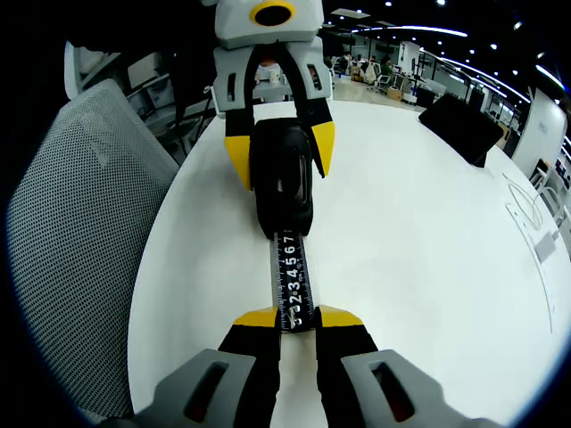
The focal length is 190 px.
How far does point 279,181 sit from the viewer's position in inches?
4.94

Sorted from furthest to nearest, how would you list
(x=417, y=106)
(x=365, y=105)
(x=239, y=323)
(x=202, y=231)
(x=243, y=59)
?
(x=417, y=106), (x=365, y=105), (x=202, y=231), (x=243, y=59), (x=239, y=323)

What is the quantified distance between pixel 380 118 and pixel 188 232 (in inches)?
17.81

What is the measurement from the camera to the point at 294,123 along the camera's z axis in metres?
0.13

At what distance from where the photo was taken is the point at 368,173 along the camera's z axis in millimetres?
225

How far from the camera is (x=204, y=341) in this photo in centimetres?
10.7

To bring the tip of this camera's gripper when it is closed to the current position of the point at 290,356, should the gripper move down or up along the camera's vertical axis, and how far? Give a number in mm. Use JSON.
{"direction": "down", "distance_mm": 30}

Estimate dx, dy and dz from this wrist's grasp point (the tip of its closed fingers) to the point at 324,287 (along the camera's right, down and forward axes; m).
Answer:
(0.019, -0.010, 0.010)

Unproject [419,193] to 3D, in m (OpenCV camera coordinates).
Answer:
(0.160, -0.032, 0.200)

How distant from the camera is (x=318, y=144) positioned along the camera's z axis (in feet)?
0.48

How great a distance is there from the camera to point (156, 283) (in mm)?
134

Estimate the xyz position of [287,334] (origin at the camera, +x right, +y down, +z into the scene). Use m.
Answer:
(-0.004, 0.080, 0.114)

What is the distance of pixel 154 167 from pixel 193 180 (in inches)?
2.83

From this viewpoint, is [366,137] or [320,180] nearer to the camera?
[320,180]

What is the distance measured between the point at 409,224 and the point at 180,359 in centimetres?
24.2

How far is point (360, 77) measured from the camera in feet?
12.10

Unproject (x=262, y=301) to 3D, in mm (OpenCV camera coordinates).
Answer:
(-23, 61, 129)

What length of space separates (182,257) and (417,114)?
0.69 metres

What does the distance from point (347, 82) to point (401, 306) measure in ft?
17.75

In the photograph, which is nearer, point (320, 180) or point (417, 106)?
point (320, 180)

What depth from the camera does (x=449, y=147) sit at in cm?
30.5

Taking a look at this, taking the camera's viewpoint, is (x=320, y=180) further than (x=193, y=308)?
Yes

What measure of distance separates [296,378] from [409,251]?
0.14 m

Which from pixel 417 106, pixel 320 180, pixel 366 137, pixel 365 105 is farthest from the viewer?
pixel 417 106

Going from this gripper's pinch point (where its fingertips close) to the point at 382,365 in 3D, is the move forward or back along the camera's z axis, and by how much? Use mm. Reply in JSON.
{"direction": "back", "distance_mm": 79}

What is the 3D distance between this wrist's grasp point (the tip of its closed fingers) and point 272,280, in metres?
0.03

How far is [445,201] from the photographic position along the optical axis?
19.1 centimetres
